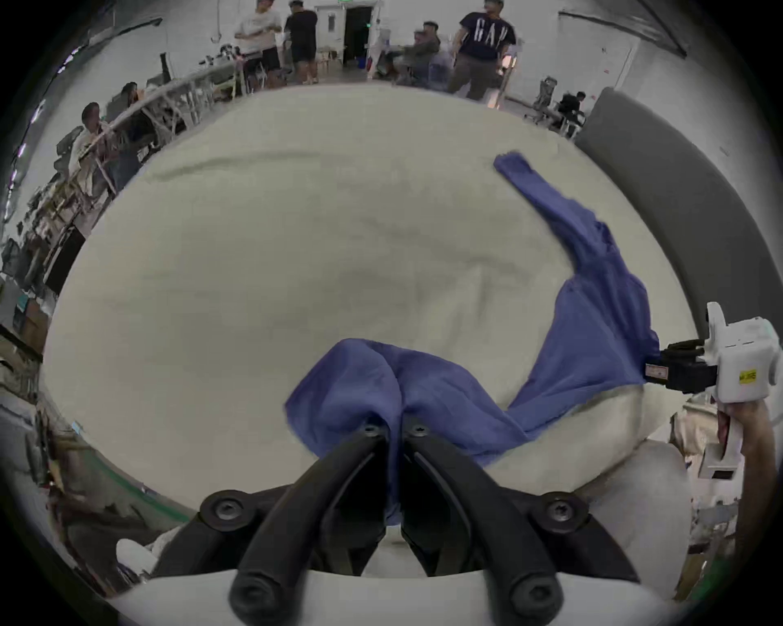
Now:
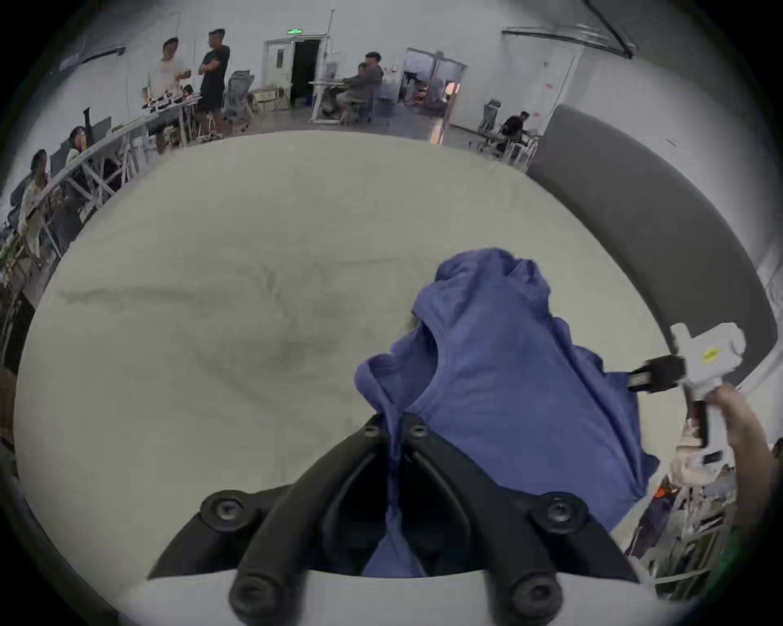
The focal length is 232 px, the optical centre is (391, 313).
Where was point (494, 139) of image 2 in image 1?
[549, 115]
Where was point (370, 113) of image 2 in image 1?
[425, 78]
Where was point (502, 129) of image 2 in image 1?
[558, 106]
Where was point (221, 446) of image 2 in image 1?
[365, 226]
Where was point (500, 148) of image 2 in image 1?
[556, 125]
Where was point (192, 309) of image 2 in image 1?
[332, 163]
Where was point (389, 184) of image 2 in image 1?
[464, 126]
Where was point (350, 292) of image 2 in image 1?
[451, 171]
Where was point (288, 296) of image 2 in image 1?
[410, 165]
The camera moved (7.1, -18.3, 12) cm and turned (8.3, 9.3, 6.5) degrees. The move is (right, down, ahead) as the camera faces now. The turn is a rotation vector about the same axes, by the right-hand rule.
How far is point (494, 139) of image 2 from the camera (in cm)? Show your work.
Match in image 1: (549, 115)
Lens distortion: too large to triangulate
Depth ≈ 349.9 cm
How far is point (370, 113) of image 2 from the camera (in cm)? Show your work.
Match in image 1: (425, 78)
Lens distortion: too large to triangulate
Depth ≈ 313.3 cm
